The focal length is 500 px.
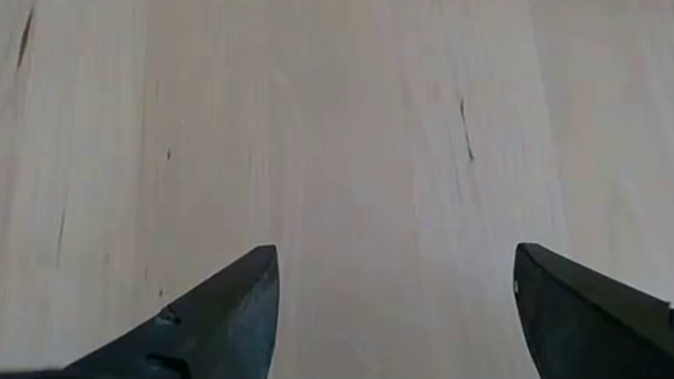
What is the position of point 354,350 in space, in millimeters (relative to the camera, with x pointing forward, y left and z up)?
(151, -5, -48)

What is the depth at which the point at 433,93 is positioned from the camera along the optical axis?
0.551ft

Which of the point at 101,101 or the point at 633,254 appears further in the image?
the point at 101,101

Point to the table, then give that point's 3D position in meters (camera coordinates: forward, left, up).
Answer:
(348,92), at (0.172, -0.004, 0.033)

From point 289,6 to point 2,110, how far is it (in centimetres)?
11.5

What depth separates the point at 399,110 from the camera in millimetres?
168

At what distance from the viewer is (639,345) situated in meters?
0.065

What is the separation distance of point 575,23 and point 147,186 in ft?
0.511

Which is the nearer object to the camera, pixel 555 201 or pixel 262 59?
pixel 555 201

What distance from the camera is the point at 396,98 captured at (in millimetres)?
169

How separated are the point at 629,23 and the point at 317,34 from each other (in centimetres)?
10.6

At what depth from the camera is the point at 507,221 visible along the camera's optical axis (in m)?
0.154

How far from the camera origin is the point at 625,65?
161mm

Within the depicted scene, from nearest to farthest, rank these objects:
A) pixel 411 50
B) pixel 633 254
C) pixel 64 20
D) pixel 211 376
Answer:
pixel 211 376 → pixel 633 254 → pixel 411 50 → pixel 64 20

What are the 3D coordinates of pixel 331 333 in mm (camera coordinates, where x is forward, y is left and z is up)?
(153, 2, -44)

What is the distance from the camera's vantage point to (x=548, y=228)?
0.497 feet

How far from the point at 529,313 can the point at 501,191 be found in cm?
6.5

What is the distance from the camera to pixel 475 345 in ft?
0.480
